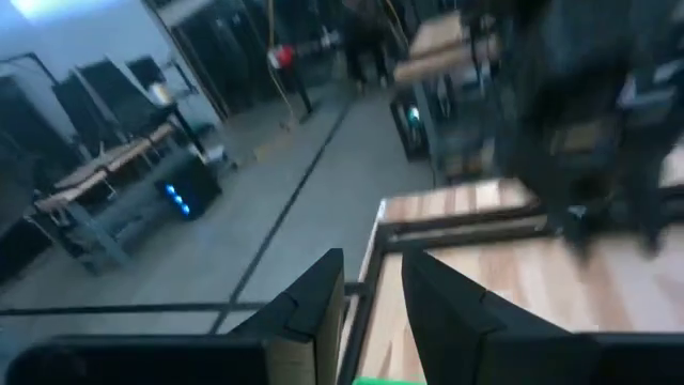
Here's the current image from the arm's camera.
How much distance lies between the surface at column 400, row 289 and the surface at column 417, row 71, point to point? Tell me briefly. Roughly 1.38 meters in a straight line.
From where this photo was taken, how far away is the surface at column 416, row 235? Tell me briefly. Looks like 0.70 meters.
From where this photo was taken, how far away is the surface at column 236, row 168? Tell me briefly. Approximately 4.38 meters.
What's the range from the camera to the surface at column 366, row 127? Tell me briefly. Depth: 3.79 meters.
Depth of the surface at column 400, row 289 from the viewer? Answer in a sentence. It's about 0.62 meters away.
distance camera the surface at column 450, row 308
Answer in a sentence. Its depth is about 0.07 meters.
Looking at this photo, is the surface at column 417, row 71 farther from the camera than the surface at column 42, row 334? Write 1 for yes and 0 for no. 0
